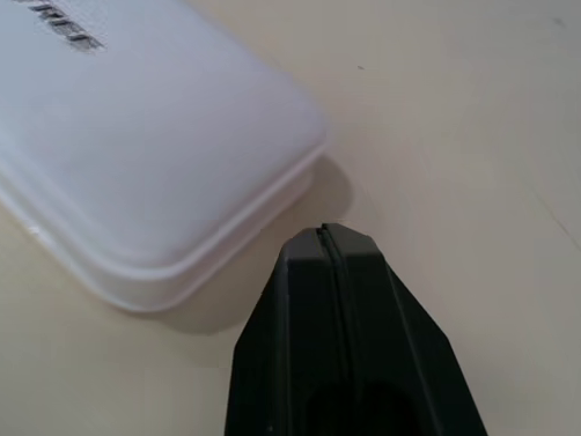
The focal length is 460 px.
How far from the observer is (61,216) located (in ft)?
0.317

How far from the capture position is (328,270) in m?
0.071

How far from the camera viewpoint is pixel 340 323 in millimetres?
63

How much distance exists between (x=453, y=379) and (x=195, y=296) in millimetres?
73

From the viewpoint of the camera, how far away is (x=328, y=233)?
0.085 meters

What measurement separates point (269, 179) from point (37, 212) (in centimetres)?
5.4

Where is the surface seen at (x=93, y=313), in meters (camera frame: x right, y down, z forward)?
(-0.048, 0.023, 0.111)

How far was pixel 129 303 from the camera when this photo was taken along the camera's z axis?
10.8 cm

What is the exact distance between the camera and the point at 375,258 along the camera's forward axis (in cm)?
7.3

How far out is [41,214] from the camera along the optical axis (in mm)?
103

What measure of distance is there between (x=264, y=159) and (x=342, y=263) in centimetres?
4.9

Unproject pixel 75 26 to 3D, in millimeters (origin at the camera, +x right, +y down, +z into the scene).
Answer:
(-59, -53, 122)

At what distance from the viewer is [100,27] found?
0.124 m

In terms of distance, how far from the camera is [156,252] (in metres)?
0.094

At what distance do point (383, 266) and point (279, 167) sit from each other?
1.93 inches

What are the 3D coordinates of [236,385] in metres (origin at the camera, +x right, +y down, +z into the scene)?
(-0.007, 0.023, 0.063)

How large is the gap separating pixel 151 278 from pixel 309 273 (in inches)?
1.59
